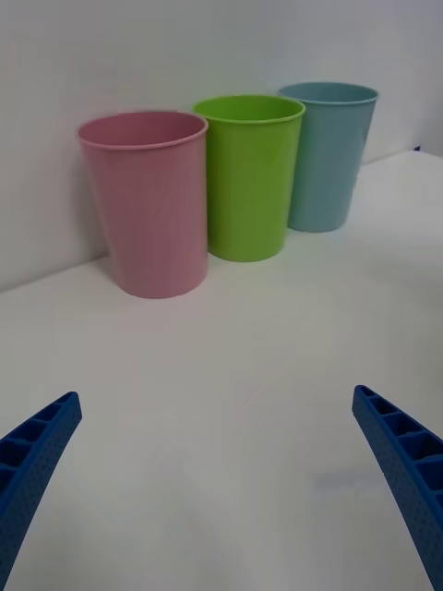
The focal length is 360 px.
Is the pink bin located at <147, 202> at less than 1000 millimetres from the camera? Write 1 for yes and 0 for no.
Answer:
1
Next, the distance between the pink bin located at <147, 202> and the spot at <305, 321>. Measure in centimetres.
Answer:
26 centimetres
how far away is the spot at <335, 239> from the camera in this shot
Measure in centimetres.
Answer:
67 centimetres
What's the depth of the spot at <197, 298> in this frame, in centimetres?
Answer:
54 centimetres
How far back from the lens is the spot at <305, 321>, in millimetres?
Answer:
496 millimetres
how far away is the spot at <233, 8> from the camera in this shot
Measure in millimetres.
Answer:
531 millimetres
